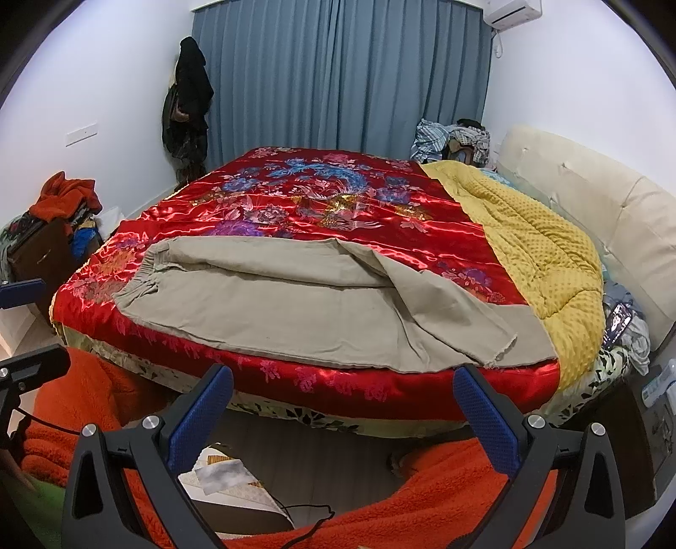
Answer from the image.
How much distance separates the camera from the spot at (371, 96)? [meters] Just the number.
2.02
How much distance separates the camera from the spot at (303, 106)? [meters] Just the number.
2.12
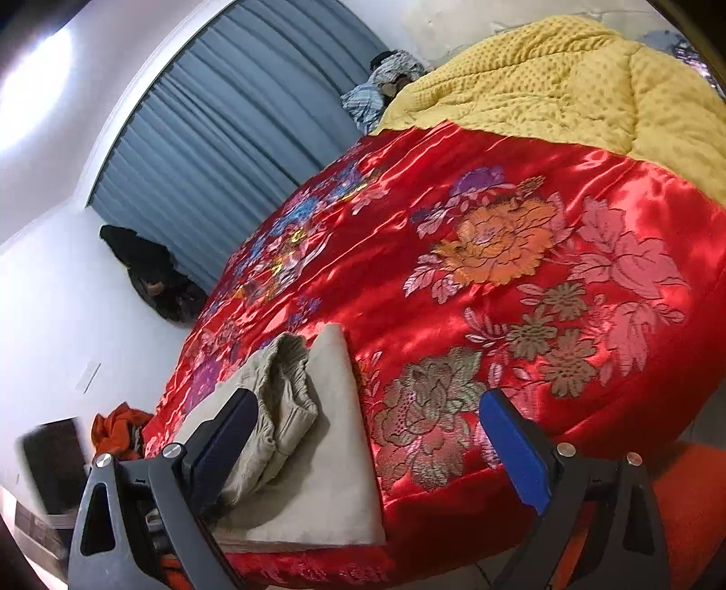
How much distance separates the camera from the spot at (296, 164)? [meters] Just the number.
2.09
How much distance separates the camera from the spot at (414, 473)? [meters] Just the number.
0.15
